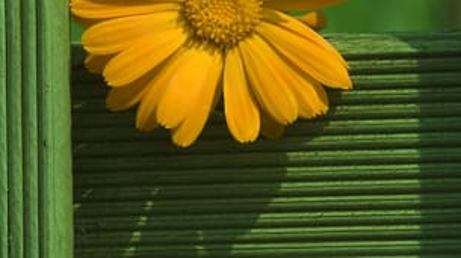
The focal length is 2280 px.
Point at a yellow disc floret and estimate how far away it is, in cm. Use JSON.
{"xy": [222, 9], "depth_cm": 43.3}
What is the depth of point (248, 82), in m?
0.432
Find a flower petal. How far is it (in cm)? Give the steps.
Location: (114, 5)
Edge pixels: (71, 5), (180, 6)
Span in the image = √((180 − 71)² + (6 − 5)²) = 109 px
Actual span ≈ 2.1 cm
Distance = focal length × actual span ÷ span in the image = 2280 × 2.1 ÷ 109 = 43.9 cm
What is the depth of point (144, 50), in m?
0.431
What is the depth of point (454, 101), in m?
0.437
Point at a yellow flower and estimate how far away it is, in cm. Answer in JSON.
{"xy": [216, 5], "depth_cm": 43.5}
